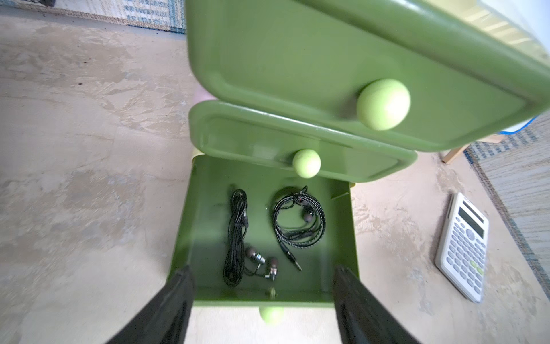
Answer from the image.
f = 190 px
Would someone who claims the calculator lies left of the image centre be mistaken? yes
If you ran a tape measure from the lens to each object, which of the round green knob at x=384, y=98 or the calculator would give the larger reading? the calculator
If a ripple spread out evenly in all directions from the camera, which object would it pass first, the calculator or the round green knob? the round green knob
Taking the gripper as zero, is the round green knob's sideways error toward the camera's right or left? right
